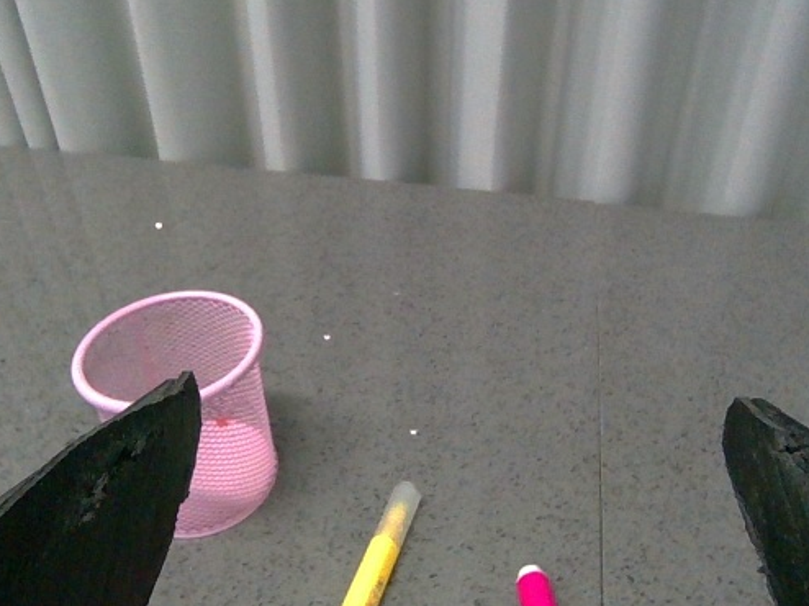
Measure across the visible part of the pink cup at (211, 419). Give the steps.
Real size ≈ 12.4 cm
Edges: (133, 303), (264, 497)
Size in the image = √((264 − 133)² + (497 − 303)²) = 234 px
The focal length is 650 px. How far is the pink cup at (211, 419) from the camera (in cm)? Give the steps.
Depth = focal length × real size ÷ size in the image = 650 × 12.4 ÷ 234 = 34.4 cm
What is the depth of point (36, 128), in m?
0.771
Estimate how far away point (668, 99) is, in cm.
62.1
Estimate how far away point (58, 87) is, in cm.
73.0
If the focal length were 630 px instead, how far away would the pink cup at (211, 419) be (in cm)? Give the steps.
Depth = focal length × real size ÷ size in the image = 630 × 12.4 ÷ 234 = 33.4 cm
